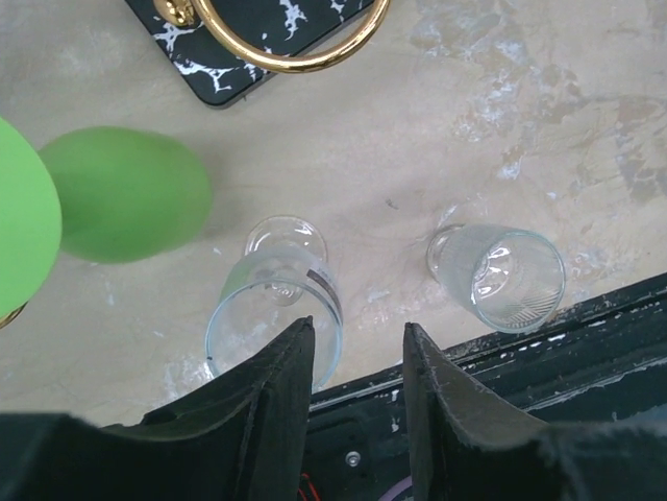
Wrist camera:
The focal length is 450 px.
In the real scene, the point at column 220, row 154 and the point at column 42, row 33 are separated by 6 inches, point to point.
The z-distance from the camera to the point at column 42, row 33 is 13 inches.
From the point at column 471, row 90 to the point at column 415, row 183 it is 4 inches.
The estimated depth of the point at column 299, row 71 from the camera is 5 inches.
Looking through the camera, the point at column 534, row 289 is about 12 inches away.
